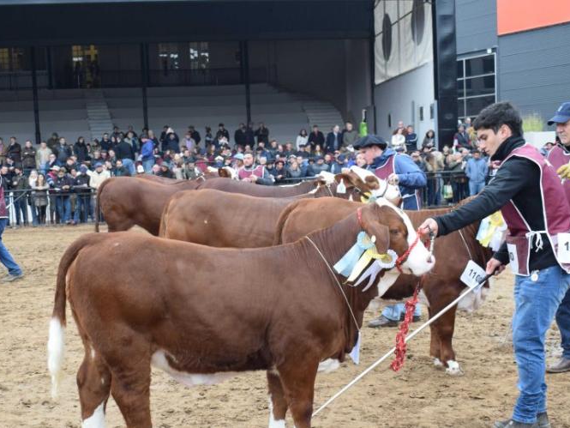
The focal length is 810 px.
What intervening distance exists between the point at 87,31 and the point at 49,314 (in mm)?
25178

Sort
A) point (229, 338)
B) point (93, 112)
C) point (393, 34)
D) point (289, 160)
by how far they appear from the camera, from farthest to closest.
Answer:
point (93, 112) → point (393, 34) → point (289, 160) → point (229, 338)

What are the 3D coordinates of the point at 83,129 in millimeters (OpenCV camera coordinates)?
(-8654, -3609, 34835)

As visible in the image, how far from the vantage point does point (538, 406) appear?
5.80m

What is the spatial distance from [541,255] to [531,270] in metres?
0.13

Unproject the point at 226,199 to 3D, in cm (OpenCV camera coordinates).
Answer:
(-69, -17, 955)

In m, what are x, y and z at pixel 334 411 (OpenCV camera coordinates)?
(0.40, 1.59, 6.56)

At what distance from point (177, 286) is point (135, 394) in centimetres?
72

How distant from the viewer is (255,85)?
40.8 metres

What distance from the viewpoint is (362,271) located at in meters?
5.43

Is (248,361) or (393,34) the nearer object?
(248,361)

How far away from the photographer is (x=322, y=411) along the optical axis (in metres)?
6.57

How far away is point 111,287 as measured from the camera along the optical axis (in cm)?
498

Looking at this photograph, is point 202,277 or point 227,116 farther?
point 227,116

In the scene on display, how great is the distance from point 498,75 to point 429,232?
1175 inches

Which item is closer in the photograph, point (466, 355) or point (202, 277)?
point (202, 277)

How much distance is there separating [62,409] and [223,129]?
83.9ft

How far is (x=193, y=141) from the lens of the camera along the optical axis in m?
31.4

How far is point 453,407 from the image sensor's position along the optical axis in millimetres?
6568

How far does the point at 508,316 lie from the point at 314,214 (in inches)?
126

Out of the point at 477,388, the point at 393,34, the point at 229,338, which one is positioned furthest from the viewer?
the point at 393,34

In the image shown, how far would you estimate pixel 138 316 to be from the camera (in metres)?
4.99

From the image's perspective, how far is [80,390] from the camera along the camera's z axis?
5.49 m
